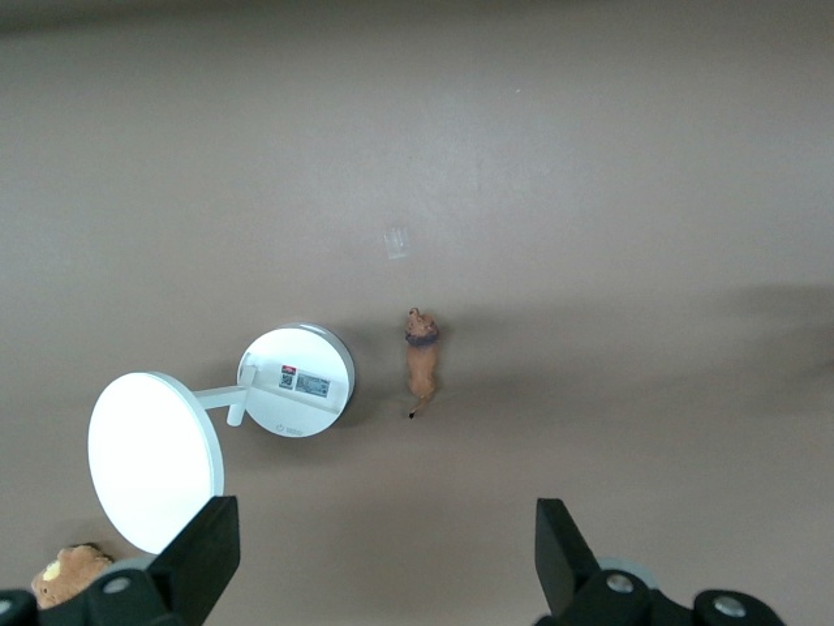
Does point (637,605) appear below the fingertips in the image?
yes
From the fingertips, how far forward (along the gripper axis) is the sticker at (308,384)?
about 0.361 meters
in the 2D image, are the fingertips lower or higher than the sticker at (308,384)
lower
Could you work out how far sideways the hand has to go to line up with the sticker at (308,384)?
left: 0.108 meters
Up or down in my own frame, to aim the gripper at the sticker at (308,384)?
down
